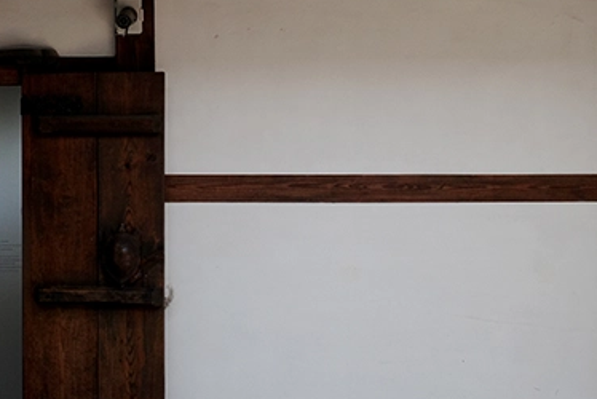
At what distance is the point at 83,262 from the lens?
18.8 ft

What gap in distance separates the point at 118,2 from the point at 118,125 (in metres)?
0.64

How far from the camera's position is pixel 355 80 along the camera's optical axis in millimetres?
5886

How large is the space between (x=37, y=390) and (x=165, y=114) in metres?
1.61

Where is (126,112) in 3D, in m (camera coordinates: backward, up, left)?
(-5.65, 0.45, 0.89)

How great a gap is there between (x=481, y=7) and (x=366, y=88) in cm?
74

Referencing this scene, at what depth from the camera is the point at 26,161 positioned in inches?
224

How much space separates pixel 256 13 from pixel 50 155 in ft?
4.34

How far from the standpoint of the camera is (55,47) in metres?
5.73

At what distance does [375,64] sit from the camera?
5.90 m

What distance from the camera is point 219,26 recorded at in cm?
577

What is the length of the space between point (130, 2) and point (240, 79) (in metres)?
0.71

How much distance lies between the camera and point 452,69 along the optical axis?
594 cm

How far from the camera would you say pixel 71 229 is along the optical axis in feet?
18.7

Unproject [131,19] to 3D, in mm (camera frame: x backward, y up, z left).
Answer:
(-5632, 936, 864)

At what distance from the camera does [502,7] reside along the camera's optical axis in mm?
5959

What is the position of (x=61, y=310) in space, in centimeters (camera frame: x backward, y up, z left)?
(-570, -59, 125)
